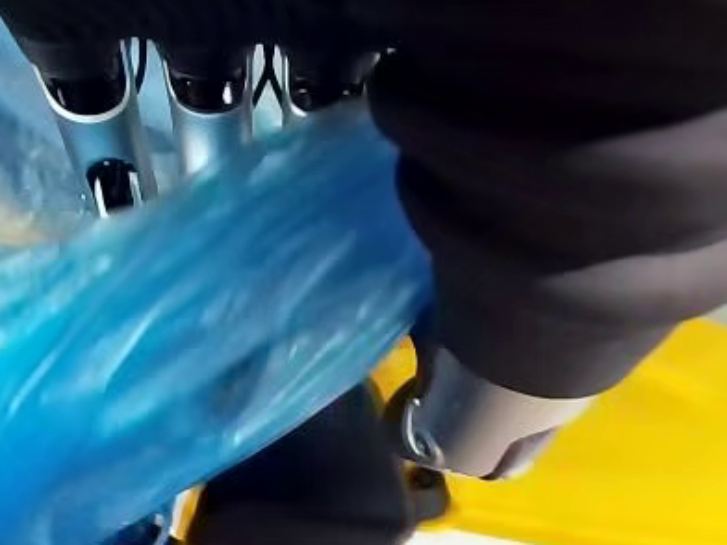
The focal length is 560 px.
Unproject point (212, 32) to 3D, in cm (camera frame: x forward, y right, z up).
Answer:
(10.0, -2.7, 4.2)

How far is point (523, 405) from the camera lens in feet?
0.36

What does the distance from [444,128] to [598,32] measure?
0.03 metres

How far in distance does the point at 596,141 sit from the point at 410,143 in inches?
1.10

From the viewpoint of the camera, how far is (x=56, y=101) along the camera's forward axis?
135 millimetres

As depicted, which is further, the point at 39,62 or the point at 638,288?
the point at 39,62

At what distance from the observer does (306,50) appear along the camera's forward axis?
0.11 m

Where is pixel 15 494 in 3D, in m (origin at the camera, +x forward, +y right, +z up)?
(0.169, -0.110, -0.070)

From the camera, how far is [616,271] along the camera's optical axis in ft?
0.29

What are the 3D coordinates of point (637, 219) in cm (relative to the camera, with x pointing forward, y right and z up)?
(7.8, 3.7, 0.7)

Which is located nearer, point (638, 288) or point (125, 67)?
point (638, 288)

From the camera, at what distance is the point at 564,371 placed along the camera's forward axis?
0.338 ft

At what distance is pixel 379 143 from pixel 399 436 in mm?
70

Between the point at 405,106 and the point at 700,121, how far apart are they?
0.04 m

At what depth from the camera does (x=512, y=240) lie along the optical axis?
9.0 cm

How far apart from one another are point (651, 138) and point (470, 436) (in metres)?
0.07

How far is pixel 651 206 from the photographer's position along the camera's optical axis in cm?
7.6

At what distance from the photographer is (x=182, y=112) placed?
0.473ft

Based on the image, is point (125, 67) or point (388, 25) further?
point (125, 67)

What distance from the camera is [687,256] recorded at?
0.09 m
